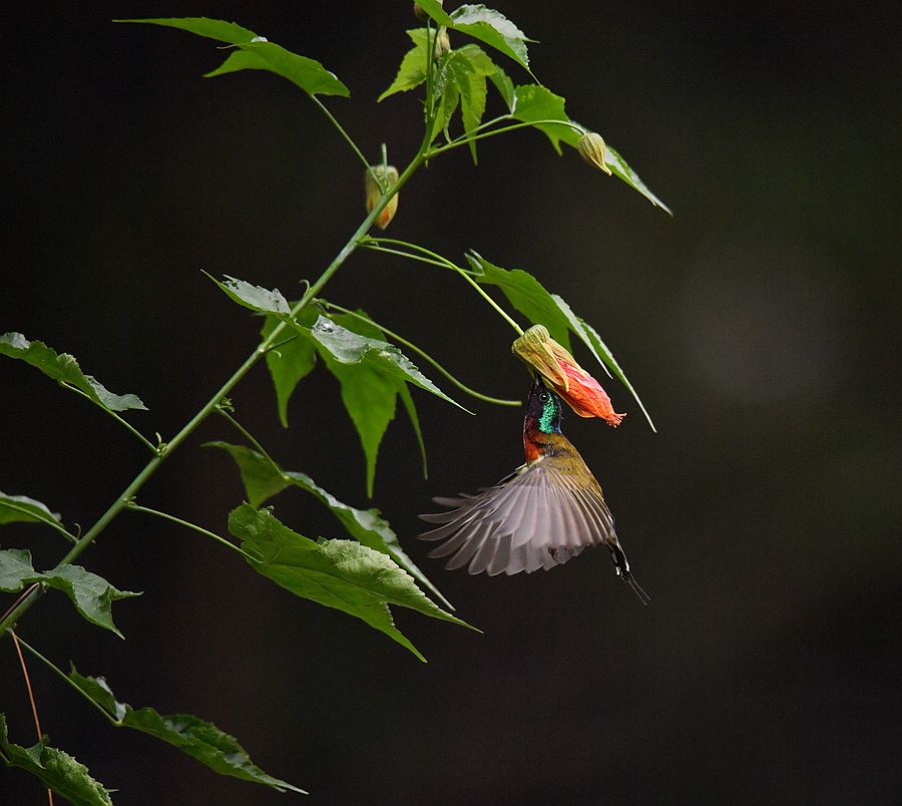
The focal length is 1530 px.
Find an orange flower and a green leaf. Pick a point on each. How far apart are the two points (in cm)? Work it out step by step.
Orange flower: pixel (564, 375), depth ~ 56.6 cm
Green leaf: pixel (347, 514), depth ~ 55.7 cm
Gap across the image ~ 9.4 cm
Depth gap = 56.6 - 55.7 = 0.9 cm
Total distance = sqrt(gap across the image**2 + depth gap**2) = sqrt(9.4**2 + 0.9**2) = 9.4 cm
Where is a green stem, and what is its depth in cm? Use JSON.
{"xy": [423, 356], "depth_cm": 53.0}
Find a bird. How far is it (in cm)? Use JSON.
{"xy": [531, 507], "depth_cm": 57.9}
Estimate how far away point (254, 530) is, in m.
0.504
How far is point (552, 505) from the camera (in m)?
0.583
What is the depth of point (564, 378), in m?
0.566
